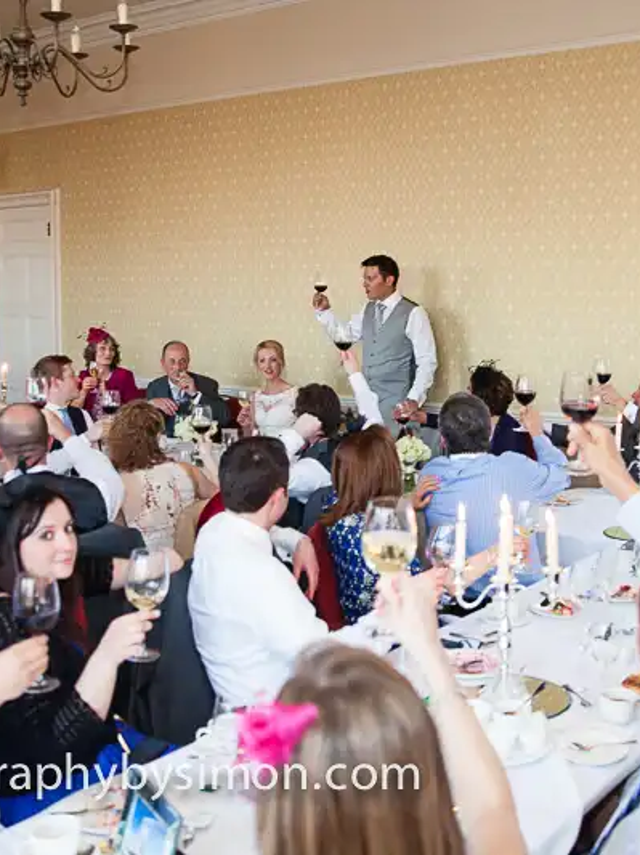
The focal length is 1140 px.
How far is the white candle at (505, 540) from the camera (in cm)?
275.0
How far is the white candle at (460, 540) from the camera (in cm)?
268.6
